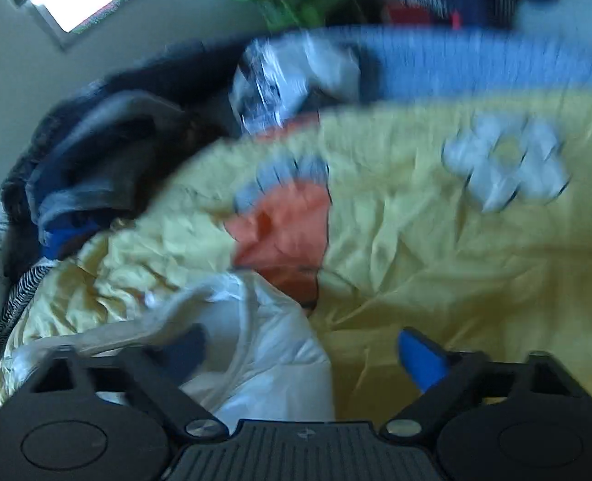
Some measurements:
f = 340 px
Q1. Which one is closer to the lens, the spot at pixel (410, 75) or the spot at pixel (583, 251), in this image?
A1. Closer: the spot at pixel (583, 251)

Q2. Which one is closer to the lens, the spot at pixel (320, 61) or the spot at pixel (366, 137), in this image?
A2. Closer: the spot at pixel (366, 137)

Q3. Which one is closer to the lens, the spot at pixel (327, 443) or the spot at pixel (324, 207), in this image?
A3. Closer: the spot at pixel (327, 443)

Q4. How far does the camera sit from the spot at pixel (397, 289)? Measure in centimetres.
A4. Estimated at 18.2 centimetres.

